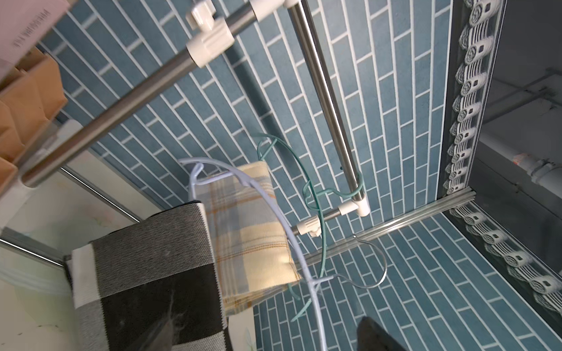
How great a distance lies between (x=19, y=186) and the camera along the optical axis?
301mm

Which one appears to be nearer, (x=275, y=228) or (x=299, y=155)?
(x=275, y=228)

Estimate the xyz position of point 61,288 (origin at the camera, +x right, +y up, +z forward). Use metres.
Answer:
(-0.361, -0.173, 0.325)

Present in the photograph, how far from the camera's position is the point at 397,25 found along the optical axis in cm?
50.9

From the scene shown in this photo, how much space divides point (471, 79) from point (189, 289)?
2.493 ft

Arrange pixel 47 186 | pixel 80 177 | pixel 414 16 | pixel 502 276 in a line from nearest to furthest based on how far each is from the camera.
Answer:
pixel 47 186 → pixel 80 177 → pixel 414 16 → pixel 502 276

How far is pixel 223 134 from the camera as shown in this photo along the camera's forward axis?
0.57m

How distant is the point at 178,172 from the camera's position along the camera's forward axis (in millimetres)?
607

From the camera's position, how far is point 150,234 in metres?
0.28

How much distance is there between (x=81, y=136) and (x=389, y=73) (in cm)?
61.6

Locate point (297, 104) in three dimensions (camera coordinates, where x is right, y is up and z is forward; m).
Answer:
(0.036, 0.161, 0.575)

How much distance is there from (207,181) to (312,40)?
11.38 inches

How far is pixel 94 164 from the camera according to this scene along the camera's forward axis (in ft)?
1.61

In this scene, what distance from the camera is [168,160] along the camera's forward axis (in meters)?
0.58

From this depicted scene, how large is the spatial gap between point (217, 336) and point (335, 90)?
524mm

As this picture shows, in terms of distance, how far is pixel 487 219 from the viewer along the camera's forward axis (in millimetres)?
819

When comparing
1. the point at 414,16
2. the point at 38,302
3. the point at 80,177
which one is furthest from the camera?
the point at 414,16

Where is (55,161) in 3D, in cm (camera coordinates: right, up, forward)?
(-31.8, 2.0, 29.2)

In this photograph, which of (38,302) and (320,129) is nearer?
(38,302)

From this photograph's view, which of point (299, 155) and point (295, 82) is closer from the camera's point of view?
point (295, 82)

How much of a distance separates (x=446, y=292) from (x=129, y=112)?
0.94 meters

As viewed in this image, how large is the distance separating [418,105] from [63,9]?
0.71 metres

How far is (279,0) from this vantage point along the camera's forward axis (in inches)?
10.04
